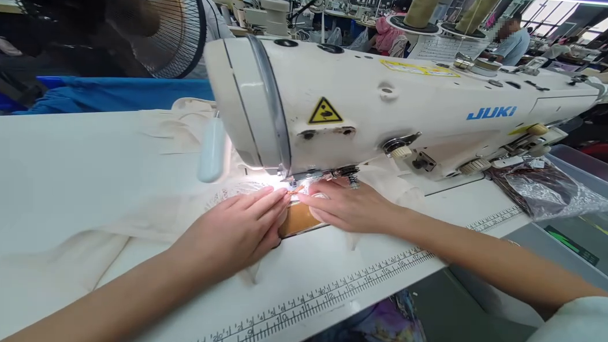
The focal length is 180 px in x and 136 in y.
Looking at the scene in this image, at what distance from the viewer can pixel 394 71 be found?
115mm

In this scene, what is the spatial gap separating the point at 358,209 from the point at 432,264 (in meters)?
0.148

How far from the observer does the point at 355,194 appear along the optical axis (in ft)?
0.782

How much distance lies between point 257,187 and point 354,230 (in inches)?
6.69

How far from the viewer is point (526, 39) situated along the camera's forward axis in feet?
4.017

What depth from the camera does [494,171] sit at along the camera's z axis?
1.058 feet

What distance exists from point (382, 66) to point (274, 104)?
0.091m

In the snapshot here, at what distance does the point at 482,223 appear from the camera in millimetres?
263

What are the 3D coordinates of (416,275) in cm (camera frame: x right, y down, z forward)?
(14.4, 17.9, 22.0)

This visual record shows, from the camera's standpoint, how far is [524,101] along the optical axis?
13.5 centimetres

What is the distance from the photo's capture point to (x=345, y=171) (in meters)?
0.199

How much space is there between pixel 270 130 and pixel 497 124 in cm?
22.3

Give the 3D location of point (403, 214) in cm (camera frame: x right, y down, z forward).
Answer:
(12.9, 7.6, 22.1)

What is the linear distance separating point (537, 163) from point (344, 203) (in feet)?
1.557

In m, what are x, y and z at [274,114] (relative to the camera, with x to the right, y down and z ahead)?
(-0.015, -0.040, 0.098)

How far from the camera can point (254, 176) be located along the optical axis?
0.334 metres

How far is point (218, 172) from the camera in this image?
0.182 meters

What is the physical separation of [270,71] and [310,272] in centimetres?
26.9
